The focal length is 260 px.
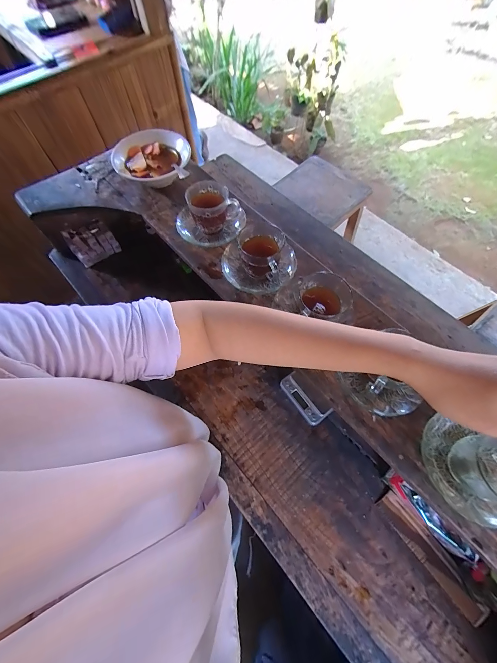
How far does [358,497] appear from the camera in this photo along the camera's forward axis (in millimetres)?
477

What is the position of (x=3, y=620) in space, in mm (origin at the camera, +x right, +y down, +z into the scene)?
(-117, 138, 125)

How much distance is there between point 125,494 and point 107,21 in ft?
4.953

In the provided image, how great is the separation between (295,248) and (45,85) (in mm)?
1151

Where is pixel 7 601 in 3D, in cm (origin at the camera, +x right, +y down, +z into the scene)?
(-11.8, 13.2, 12.8)

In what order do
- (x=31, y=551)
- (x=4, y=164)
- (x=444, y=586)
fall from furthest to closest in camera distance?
(x=4, y=164)
(x=444, y=586)
(x=31, y=551)

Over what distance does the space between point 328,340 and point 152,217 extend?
51.8 cm

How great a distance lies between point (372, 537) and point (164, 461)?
0.440m

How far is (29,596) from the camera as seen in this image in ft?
0.441

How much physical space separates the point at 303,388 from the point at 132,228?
2.052ft

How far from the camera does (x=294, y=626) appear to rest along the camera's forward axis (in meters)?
0.875

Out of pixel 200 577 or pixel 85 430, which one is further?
pixel 200 577

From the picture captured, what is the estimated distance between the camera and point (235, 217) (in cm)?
54.6

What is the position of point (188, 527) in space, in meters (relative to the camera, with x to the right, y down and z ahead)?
(-0.050, 0.164, 0.219)

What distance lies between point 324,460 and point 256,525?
6.62 inches

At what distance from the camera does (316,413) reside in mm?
519

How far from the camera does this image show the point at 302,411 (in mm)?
525

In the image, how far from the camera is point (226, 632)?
0.264m

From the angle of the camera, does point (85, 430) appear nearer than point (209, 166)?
Yes

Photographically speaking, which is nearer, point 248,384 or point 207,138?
point 248,384

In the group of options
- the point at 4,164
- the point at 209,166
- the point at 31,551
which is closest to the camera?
the point at 31,551

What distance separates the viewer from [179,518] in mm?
216

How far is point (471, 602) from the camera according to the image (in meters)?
0.413
